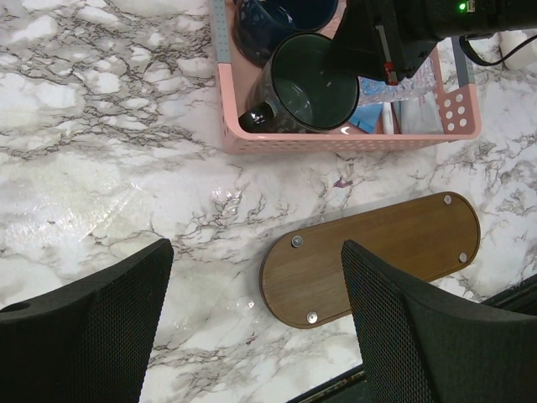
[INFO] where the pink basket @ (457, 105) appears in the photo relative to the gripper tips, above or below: above
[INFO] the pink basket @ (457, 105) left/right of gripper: right
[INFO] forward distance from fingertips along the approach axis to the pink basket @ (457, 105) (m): 0.264
